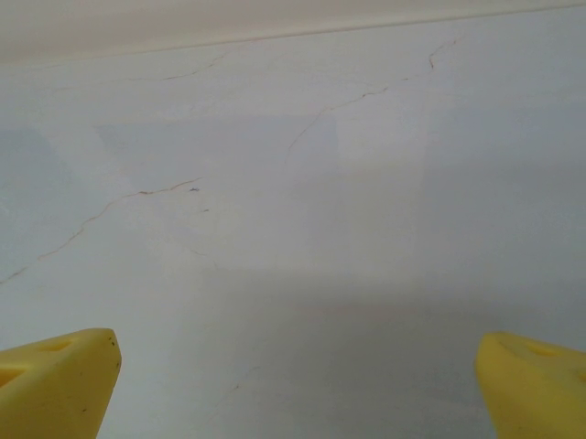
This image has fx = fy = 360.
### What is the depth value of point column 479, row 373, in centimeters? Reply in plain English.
Relative to the camera, point column 479, row 373 sits at a depth of 9.3 cm.

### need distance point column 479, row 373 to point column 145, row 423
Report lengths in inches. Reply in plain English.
The straight-line distance between point column 479, row 373 and point column 145, row 423 is 5.7 in.

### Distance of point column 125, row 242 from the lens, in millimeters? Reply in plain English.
Measured from the camera, point column 125, row 242 is 238 mm away.

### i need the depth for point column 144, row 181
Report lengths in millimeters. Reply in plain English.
From the viewpoint of this photo, point column 144, row 181 is 275 mm away.

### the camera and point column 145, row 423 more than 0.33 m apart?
no

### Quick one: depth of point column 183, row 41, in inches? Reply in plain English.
In camera coordinates, point column 183, row 41 has a depth of 17.7 in.

